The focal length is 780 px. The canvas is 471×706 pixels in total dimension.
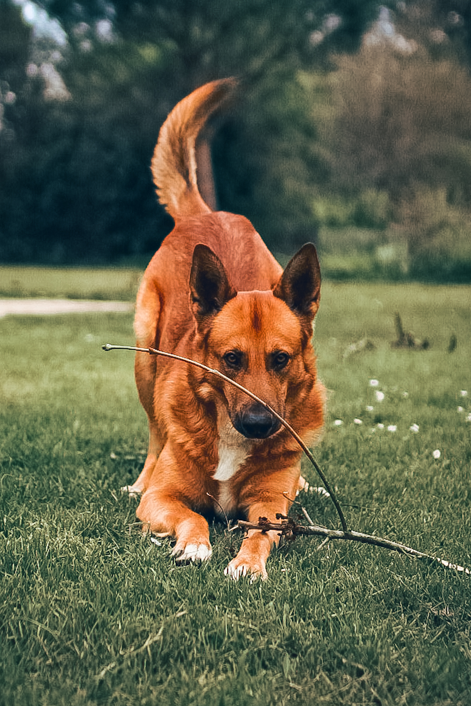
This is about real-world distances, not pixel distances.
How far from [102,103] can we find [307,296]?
1887cm

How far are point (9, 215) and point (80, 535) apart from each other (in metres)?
18.0

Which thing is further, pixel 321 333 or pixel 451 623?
pixel 321 333

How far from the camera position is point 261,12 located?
63.7 feet

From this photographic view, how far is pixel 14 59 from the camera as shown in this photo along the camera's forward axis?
2495 cm

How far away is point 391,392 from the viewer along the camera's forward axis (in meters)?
5.96

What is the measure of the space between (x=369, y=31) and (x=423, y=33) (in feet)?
11.6

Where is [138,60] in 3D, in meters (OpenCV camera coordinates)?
(-2.70, -8.14, 20.90)

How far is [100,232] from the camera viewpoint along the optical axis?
1970 centimetres

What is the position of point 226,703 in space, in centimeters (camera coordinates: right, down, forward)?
(-2, 88, 209)

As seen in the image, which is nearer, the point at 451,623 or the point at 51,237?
the point at 451,623

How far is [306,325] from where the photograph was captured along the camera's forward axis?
3.35m

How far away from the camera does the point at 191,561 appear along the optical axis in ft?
9.68

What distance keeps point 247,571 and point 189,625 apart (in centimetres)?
42

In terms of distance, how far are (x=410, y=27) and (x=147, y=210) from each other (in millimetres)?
12127

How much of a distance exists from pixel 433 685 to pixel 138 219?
1827 centimetres

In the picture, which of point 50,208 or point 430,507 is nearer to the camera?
point 430,507

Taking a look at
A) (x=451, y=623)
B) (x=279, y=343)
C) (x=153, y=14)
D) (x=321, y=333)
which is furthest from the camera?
(x=153, y=14)

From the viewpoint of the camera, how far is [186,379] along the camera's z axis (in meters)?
3.40

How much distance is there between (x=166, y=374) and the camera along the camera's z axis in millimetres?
3652

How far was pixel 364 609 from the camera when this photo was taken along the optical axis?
264cm

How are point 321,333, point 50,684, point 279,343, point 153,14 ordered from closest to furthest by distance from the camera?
1. point 50,684
2. point 279,343
3. point 321,333
4. point 153,14

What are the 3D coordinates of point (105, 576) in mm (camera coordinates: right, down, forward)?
(-453, 769, 2804)
